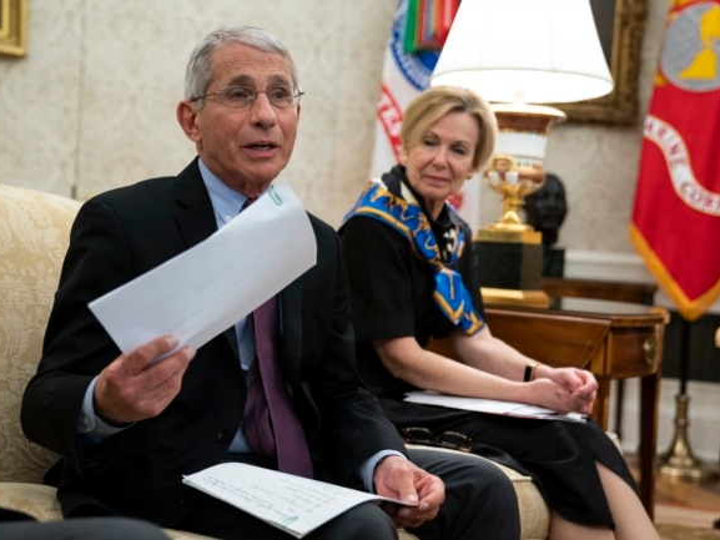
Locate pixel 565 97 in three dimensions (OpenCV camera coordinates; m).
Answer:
(0.69, -0.57, 3.48)

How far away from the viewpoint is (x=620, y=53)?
5.02 m

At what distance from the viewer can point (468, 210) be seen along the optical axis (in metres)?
4.54

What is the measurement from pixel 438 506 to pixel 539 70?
1.73 m

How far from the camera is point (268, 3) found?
452 centimetres

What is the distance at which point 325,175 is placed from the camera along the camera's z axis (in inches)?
188

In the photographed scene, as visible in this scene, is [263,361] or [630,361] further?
[630,361]

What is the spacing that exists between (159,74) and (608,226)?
2339 millimetres

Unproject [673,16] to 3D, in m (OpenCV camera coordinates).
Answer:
(1.42, -1.15, 4.72)

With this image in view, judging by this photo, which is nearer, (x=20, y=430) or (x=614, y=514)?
(x=20, y=430)

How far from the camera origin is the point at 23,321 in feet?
6.23

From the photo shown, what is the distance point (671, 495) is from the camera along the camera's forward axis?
4.38 metres

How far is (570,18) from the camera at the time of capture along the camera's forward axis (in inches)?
127

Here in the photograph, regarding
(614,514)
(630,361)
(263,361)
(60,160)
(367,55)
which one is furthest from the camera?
(367,55)

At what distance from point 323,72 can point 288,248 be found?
3.38m

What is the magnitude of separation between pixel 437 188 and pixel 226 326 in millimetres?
1418

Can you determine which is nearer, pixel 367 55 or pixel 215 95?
pixel 215 95

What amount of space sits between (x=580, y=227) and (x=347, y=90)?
1.38 meters

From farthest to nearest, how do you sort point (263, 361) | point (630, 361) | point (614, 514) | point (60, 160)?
point (60, 160), point (630, 361), point (614, 514), point (263, 361)

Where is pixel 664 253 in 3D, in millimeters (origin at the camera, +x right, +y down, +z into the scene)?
(1414, -75, 4843)

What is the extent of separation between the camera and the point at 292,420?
1.82 metres

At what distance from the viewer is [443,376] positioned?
8.52 feet

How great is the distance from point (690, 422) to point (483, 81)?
248 cm
